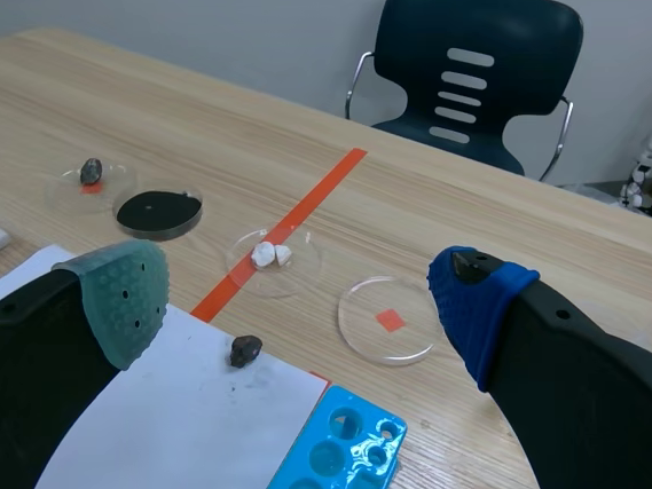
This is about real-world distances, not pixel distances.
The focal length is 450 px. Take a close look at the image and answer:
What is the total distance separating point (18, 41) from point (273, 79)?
2.122 ft

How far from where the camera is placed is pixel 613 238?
49.3 centimetres

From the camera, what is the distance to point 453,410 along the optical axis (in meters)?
0.334

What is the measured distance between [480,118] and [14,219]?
1.049m

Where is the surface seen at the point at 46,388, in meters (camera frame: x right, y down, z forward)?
(-0.055, 0.028, 0.088)

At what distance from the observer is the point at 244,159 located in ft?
1.833

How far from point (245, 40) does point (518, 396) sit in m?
1.291

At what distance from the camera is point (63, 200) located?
0.481 meters

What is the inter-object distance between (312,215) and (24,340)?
41.2 cm

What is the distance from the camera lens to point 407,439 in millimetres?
316

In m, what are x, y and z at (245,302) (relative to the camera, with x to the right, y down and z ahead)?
(-0.070, 0.051, 0.397)

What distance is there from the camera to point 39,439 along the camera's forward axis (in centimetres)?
8.7

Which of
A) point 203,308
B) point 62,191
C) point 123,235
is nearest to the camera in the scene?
point 203,308

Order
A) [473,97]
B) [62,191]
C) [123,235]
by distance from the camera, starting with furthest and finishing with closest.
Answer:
[473,97] → [62,191] → [123,235]

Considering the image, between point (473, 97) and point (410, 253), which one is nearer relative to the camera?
point (410, 253)

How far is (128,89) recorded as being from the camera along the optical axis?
0.669 meters

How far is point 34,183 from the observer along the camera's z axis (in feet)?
1.636

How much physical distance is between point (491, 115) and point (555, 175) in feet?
2.549

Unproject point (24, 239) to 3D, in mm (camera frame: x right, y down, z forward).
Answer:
(-289, -4, 436)

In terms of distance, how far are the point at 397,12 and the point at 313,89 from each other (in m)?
0.341

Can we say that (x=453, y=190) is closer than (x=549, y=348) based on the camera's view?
No

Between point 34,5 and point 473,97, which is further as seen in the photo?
point 34,5

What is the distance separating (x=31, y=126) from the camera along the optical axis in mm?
581
